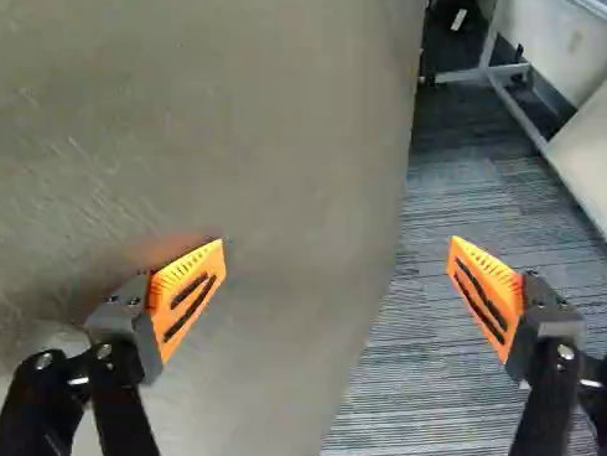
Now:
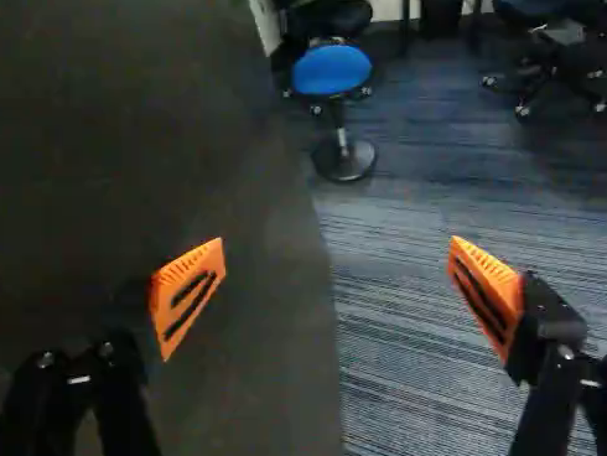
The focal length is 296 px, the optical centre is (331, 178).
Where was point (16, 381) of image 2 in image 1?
on the gripper
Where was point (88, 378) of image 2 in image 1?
on the gripper
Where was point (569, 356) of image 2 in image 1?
on the gripper
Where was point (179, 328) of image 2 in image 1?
on the gripper
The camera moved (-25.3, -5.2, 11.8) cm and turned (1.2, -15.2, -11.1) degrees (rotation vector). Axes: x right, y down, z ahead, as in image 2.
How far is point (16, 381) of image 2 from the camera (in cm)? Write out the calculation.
Match in image 1: it moves with the camera, so can't triangulate
Depth by eye ≈ 9.1 cm
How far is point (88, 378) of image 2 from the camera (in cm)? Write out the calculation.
Match in image 1: it moves with the camera, so can't triangulate
Depth by eye ≈ 9.6 cm
